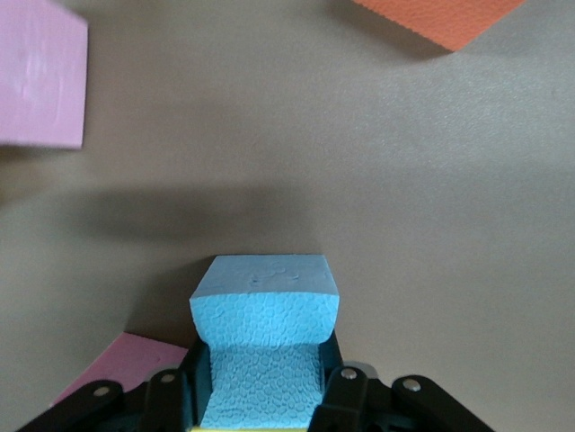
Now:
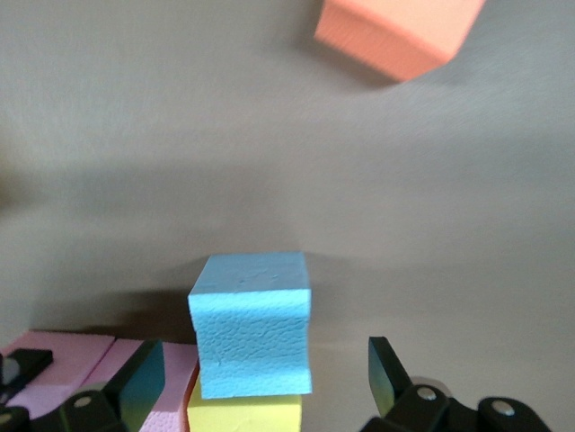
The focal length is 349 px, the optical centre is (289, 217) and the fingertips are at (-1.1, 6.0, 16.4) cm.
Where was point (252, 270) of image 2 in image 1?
[267, 270]
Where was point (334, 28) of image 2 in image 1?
out of view
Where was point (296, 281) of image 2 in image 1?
[319, 282]
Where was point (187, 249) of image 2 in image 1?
[191, 250]
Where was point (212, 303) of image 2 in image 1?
[220, 306]
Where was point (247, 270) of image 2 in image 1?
[262, 270]
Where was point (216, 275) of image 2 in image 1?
[223, 276]
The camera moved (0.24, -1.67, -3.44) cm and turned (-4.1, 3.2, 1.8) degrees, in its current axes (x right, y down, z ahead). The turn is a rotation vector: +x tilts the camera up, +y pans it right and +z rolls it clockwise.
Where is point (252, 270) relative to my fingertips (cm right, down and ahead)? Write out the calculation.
Match in image 1: (267, 270)
Lens distortion: small
With the camera's turn undone = (267, 270) rotated by (4.1, -3.2, -1.8) degrees = (249, 246)
Parallax in y = 246 - 270 = -24 px
Pixels from centre = 246 - 217 = 29 px
Depth = (focal length * move down - pixels from centre * move ahead) / parallax = (349 * (-1.67) - 29 * (-3.44)) / (-24) = (-582.83 - (-99.76)) / (-24) = -483.07 / (-24) = 20.1 cm
Right of the camera = (x - centre x) * depth / focal length = (252 - 289) * 20.1 / 349 = -2.1 cm
Down from the camera = (y - centre y) * depth / focal length = (270 - 217) * 20.1 / 349 = 3.1 cm
From the fingertips = (right, down, depth) - fingertips = (-2.1, 3.1, 20.1) - (-1.1, 6.0, 16.4) = (-1.0, -2.9, 3.7) cm
Would the fingertips close on that exact spot? no
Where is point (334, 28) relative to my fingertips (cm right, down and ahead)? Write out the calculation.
Match in image 1: out of view, so can't triangulate
Depth ~ 17.6 cm
Right of the camera = (x - centre x) * depth / focal length = (334 - 289) * 17.6 / 349 = 2.3 cm
Down from the camera = (y - centre y) * depth / focal length = (28 - 217) * 17.6 / 349 = -9.5 cm
From the fingertips = (right, down, depth) - fingertips = (2.3, -9.5, 17.6) - (-1.1, 6.0, 16.4) = (3.4, -15.5, 1.2) cm
Would the fingertips close on that exact spot? no
